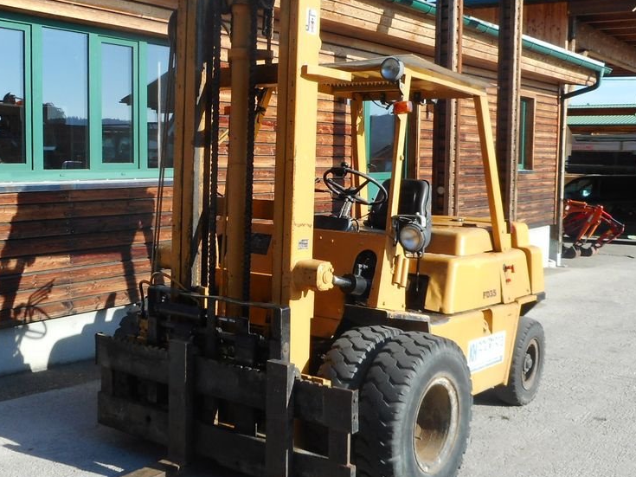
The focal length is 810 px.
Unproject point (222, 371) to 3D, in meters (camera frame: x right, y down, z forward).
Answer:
(-0.53, 0.74, 4.53)

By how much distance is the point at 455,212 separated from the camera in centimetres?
1128

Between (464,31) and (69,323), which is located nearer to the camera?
(69,323)

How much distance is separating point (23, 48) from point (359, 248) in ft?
11.9

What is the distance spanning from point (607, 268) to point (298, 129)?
12760 mm

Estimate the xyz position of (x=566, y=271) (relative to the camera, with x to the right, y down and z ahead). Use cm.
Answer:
(463, 61, 1528)

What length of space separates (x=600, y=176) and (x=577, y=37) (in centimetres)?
467

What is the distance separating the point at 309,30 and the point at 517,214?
1124cm

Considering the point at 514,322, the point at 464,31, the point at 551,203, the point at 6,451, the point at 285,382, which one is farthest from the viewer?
the point at 551,203

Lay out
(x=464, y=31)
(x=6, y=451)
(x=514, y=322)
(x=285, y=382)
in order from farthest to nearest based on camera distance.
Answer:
(x=464, y=31) > (x=514, y=322) > (x=6, y=451) > (x=285, y=382)

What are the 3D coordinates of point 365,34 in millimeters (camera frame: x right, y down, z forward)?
(611, -2629, 10345)

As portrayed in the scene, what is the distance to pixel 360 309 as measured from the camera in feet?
16.3

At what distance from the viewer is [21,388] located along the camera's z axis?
21.4ft

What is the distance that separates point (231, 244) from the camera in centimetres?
481

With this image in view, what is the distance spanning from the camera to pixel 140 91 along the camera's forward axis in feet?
25.5

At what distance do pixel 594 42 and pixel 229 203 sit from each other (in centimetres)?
1665

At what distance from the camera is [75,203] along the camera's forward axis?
23.6 feet

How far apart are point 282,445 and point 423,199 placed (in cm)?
176

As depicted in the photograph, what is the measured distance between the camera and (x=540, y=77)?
15684mm

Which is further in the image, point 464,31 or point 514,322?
point 464,31

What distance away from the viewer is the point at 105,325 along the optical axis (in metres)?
7.62

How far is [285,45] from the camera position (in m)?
4.45

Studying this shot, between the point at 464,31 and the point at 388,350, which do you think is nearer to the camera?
the point at 388,350
